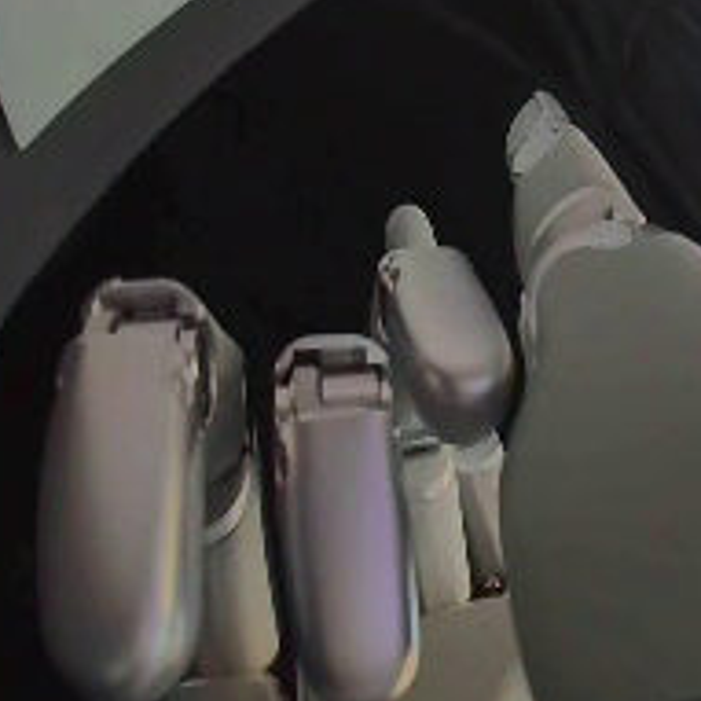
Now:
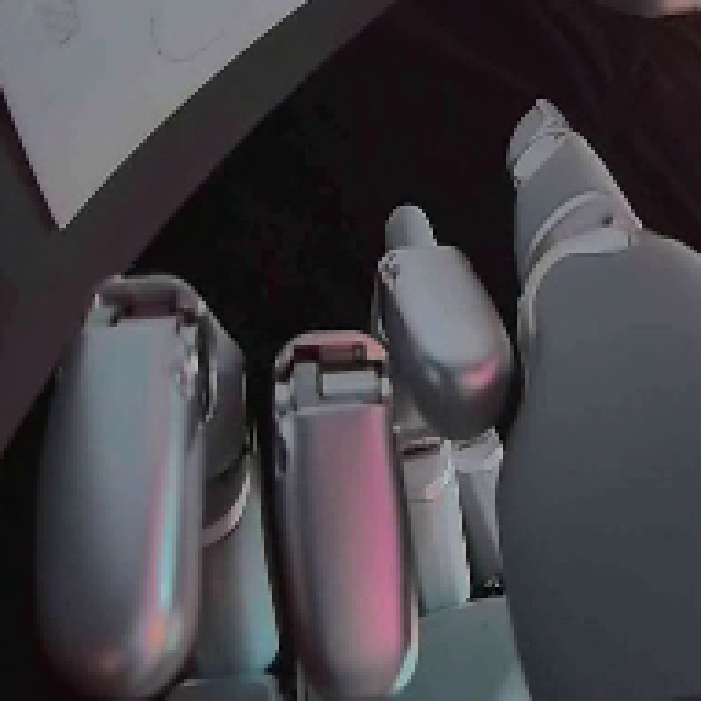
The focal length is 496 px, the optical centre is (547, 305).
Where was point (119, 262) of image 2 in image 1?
[83, 195]
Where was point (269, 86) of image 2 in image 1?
[244, 26]
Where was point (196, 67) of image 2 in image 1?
out of view
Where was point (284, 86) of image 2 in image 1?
[260, 28]
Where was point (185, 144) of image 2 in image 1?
[154, 77]
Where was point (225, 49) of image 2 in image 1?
out of view
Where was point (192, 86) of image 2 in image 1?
[161, 11]
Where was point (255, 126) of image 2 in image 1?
[228, 68]
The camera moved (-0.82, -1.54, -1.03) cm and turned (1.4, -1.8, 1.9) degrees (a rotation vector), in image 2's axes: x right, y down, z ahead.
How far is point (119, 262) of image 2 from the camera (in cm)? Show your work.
Same point in image 1: (83, 195)
Lens distortion: too large to triangulate
Depth ~ 21.7 cm
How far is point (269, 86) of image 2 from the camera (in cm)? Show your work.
Same point in image 1: (244, 26)
Lens distortion: too large to triangulate
Depth ~ 28.7 cm
